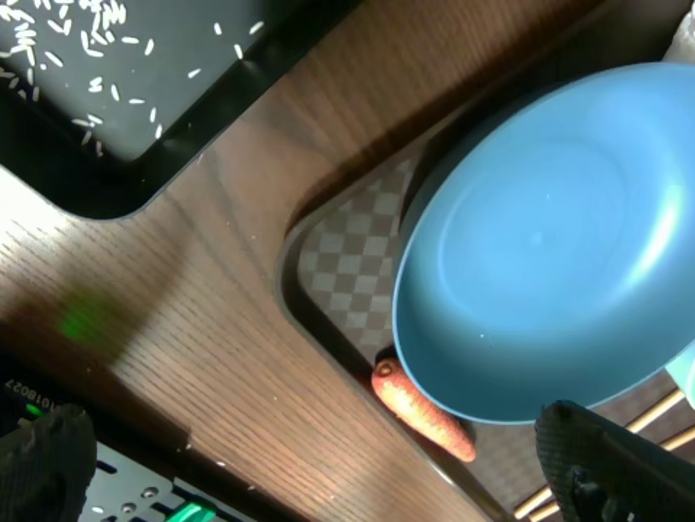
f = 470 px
### Which is farther from the spot the photo was taken from, the point at <284, 441> or the point at <453, 180>?
point at <284, 441>

### Depth check: which is nearer the camera, the point at <285, 25> or the point at <679, 376>?
point at <285, 25>

### Camera-to-point at <180, 97> range (millimetres)? Roughly is fine. Leave out the unit.
194

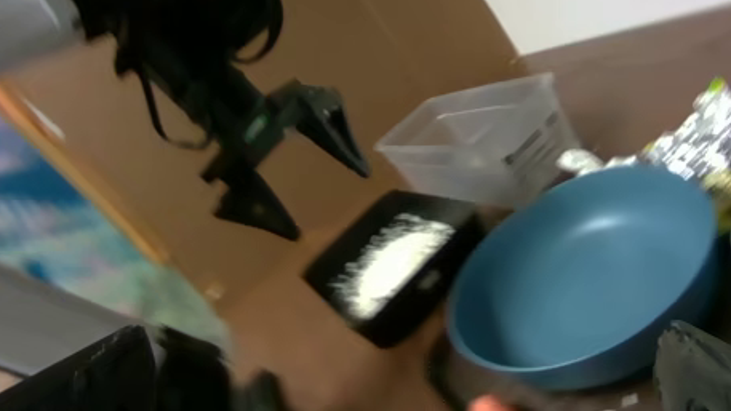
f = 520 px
### Which is farther from the spot the photo was taken from, the point at <21, 85> or the point at <304, 56>?
point at <304, 56>

### Depth check: which is nearer the camera, the point at <227, 402> or the point at <666, 101>?
point at <227, 402>

### Camera-to-point at <370, 407> range (millimetres)? Roughly is fine. Leave out the unit.
474

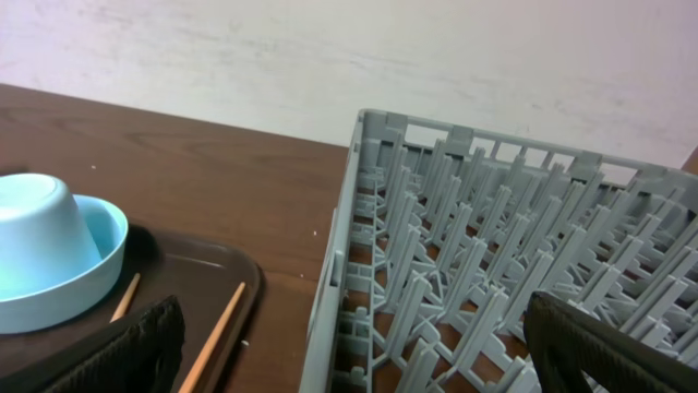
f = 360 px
### Which is farther from the spot the photo was taken from, the point at <212, 280> or the point at <108, 139>?
point at <108, 139>

### Depth check: which is nearer the camera, the point at <99, 289> or the point at <189, 67>?
point at <99, 289>

### Camera-to-point at <552, 176> range (millimetres)? Roughly is fine. Leave out the unit.
442

